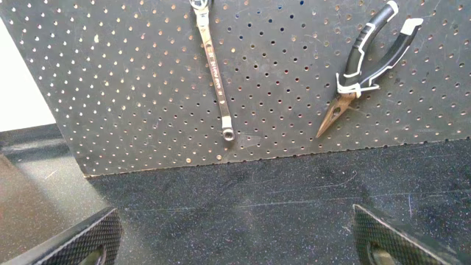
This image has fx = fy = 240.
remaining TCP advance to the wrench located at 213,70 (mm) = 245
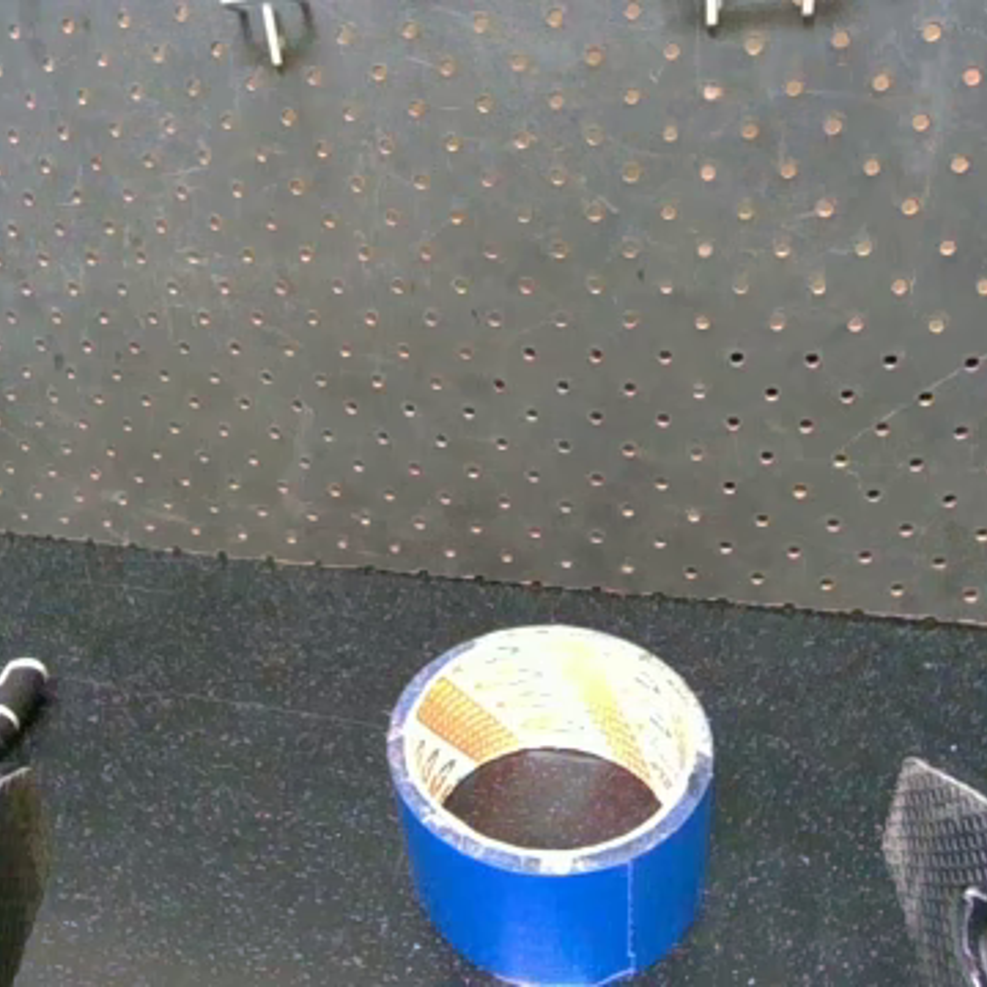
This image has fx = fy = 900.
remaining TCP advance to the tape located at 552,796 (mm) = 139
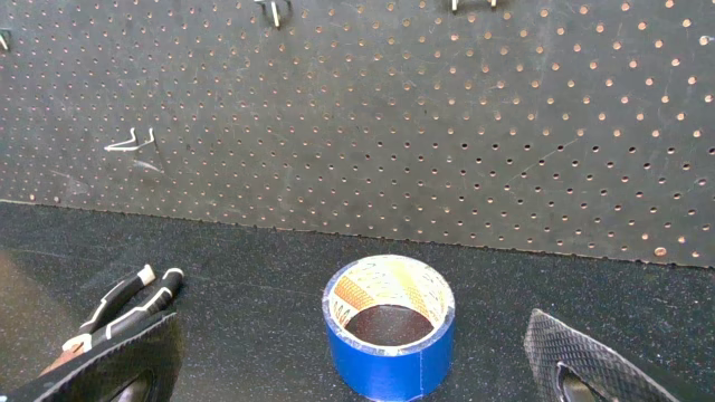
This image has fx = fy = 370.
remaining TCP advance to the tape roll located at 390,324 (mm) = 139
